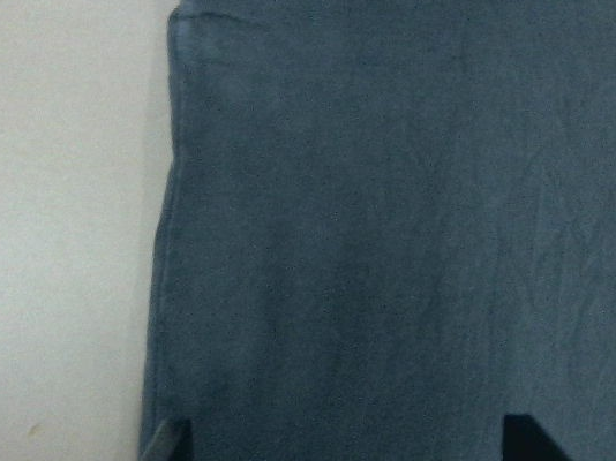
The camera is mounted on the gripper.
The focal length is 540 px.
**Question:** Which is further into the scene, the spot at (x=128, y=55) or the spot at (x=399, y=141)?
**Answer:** spot at (x=399, y=141)

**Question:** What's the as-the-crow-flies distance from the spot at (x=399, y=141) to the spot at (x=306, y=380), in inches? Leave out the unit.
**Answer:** 4.8

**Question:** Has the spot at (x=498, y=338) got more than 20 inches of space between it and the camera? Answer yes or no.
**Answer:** no

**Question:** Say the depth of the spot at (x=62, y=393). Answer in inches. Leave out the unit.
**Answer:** 7.5

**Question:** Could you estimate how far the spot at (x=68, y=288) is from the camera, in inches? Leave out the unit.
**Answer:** 7.8

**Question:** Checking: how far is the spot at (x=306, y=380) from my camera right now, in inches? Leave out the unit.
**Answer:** 8.5

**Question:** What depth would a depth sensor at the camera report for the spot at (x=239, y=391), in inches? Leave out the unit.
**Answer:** 8.1

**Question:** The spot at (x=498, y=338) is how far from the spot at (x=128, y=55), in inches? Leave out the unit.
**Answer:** 8.3

